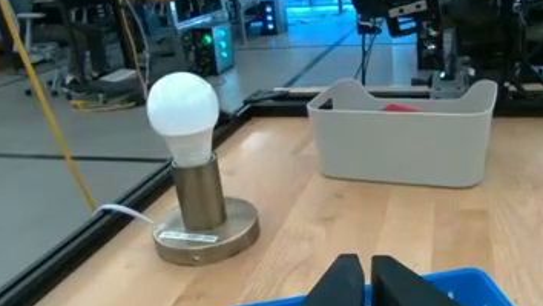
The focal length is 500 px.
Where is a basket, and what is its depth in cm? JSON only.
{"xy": [424, 146], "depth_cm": 50.4}
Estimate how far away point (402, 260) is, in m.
0.409
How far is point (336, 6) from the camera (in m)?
5.107
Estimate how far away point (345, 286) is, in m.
0.088
